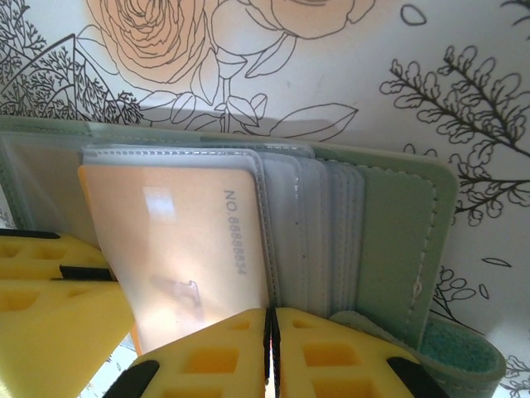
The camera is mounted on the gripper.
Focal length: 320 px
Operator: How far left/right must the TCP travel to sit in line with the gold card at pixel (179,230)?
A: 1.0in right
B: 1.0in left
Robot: B
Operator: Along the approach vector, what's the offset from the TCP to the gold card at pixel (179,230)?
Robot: 0.2in.
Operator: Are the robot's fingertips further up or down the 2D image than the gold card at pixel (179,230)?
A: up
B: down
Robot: B
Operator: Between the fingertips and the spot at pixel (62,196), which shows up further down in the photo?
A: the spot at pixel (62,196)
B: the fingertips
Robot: B
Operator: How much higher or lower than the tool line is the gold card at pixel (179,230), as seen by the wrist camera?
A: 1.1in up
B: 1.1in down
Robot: A
